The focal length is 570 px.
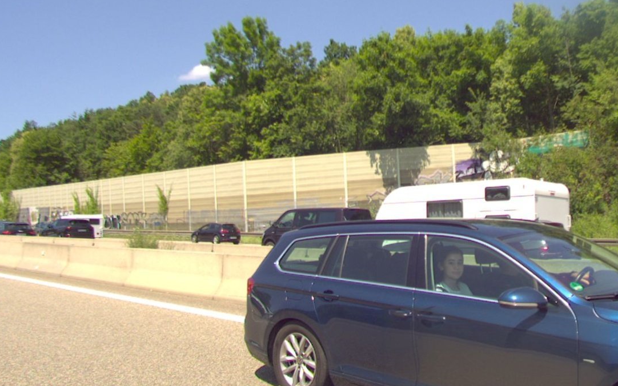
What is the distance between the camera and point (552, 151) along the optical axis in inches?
1357

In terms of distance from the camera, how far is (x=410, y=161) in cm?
4101

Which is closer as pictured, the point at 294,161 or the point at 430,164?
the point at 430,164

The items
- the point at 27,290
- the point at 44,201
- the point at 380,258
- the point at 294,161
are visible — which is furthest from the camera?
the point at 44,201

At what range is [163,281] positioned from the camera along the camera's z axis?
11900mm

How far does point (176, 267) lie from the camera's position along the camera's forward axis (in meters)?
11.7

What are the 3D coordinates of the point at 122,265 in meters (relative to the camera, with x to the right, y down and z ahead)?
(-4.13, 1.60, 13.39)

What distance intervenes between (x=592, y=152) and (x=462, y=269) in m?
30.0

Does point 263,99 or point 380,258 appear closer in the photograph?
point 380,258

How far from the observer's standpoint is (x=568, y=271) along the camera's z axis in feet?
14.1

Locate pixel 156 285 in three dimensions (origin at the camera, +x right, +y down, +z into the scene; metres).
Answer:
(-3.05, 1.83, 11.96)

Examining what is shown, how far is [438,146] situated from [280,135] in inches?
486

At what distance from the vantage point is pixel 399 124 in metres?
40.2

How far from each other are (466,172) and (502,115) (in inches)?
192

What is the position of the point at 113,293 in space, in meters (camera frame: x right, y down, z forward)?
(-3.94, 2.00, 12.16)

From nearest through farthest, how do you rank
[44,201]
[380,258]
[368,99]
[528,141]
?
[380,258], [528,141], [368,99], [44,201]

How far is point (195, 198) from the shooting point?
1967 inches

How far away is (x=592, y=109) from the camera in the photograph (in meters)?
31.2

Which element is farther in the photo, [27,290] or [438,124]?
[438,124]

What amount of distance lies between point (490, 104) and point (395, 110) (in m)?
7.44

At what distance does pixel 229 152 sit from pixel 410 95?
721 inches

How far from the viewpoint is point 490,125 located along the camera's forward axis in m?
39.1

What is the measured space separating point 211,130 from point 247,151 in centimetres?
385
